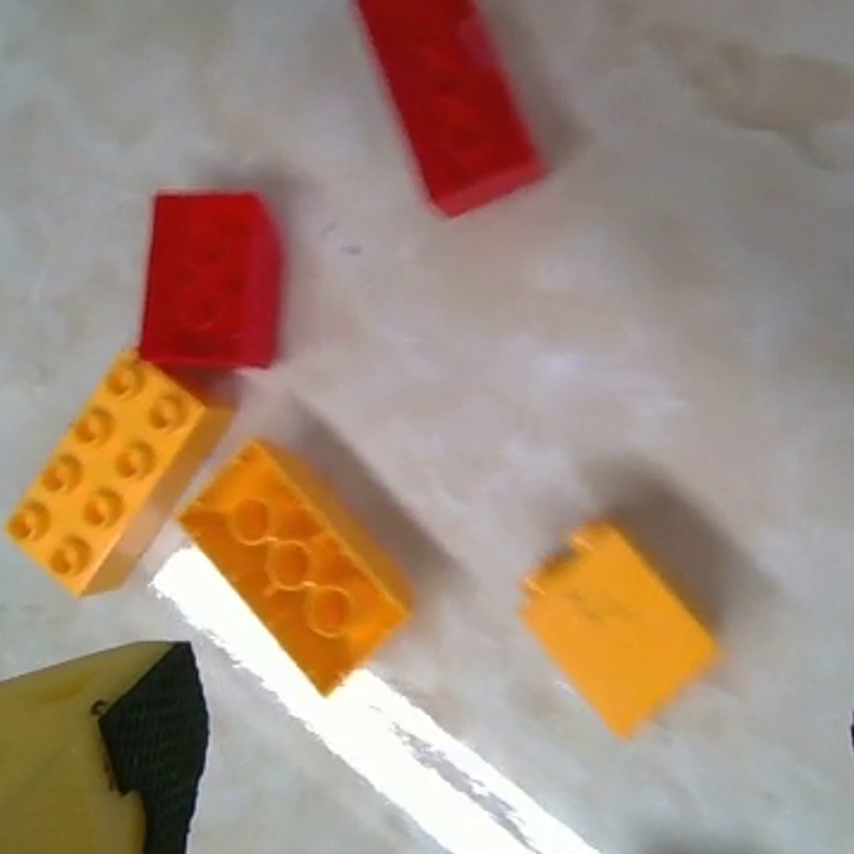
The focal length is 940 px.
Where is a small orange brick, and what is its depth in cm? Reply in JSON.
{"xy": [618, 623], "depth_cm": 21.7}
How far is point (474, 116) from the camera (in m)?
0.25
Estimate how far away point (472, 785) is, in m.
0.25
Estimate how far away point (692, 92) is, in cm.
26.1
